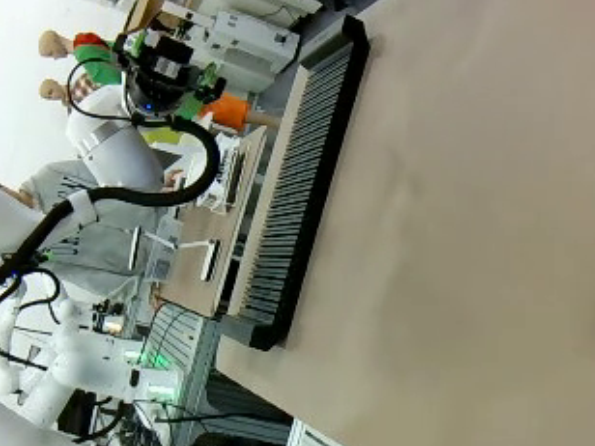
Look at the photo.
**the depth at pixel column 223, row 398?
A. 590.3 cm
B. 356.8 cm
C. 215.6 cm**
C. 215.6 cm

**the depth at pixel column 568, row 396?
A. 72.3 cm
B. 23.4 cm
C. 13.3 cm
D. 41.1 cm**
D. 41.1 cm

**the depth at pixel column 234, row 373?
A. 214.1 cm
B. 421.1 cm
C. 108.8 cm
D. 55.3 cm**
C. 108.8 cm

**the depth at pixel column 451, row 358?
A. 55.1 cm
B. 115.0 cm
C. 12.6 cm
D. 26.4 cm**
A. 55.1 cm

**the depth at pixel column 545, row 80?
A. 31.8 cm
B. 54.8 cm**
B. 54.8 cm

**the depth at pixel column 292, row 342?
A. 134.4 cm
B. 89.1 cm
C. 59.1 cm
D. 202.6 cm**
B. 89.1 cm

